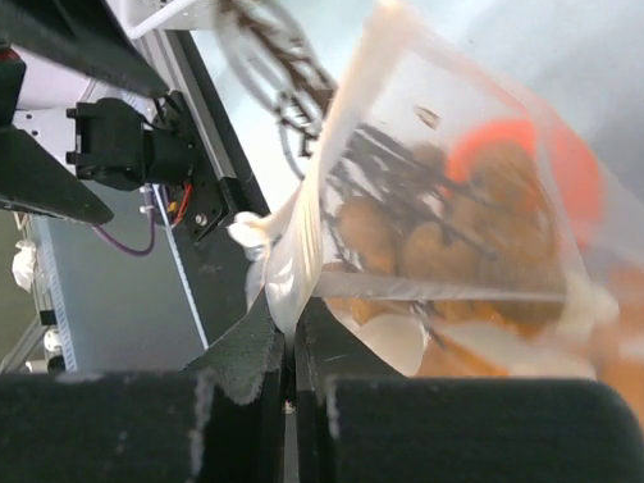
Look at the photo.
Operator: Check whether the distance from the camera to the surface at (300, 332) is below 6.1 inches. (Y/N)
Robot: Y
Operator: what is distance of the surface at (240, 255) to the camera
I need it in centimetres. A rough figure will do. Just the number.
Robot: 55
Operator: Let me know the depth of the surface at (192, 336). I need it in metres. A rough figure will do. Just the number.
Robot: 0.60
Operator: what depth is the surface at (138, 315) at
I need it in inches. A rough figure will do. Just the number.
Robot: 27
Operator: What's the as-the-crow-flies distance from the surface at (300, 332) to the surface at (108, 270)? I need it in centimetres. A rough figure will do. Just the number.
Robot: 73
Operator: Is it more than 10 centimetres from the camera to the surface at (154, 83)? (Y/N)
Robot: Y
